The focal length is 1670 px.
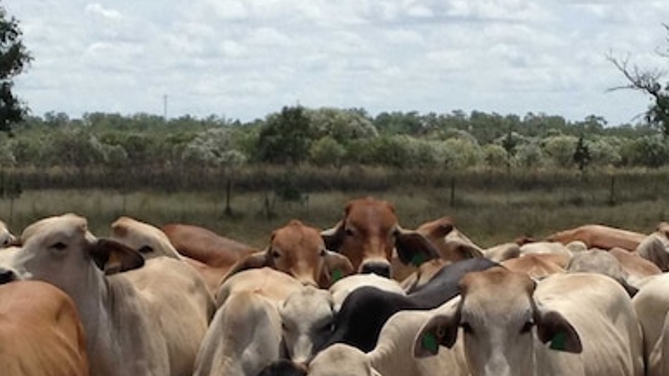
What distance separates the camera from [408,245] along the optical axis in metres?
11.9

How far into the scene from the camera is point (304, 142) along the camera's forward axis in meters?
72.9

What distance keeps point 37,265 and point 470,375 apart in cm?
278

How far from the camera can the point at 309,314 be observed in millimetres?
9043

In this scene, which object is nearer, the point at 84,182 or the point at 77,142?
the point at 84,182

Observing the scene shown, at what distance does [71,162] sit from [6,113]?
1035 cm

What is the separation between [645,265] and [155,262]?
3.46m

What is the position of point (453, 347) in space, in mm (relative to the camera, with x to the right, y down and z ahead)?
(594, 797, 8356)

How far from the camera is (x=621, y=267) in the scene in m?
11.3

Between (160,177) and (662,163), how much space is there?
4186 cm

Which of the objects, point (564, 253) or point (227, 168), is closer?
point (564, 253)

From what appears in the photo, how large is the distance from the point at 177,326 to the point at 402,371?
187 cm

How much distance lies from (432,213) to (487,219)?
192 cm

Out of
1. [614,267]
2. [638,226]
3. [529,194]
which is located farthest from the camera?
[529,194]

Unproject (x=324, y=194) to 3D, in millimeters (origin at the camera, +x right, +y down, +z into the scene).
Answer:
(-221, 162, 38691)

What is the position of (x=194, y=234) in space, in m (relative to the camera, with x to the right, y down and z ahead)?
(-1.22, 0.41, 14.63)

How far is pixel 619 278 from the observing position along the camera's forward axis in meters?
10.8

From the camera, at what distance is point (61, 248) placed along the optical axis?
932cm

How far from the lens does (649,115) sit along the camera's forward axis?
57152mm

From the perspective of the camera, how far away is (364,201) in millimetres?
12509

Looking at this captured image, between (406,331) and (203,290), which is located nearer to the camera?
(406,331)

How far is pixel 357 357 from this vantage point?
809cm

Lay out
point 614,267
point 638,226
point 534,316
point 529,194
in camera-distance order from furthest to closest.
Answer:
point 529,194 → point 638,226 → point 614,267 → point 534,316
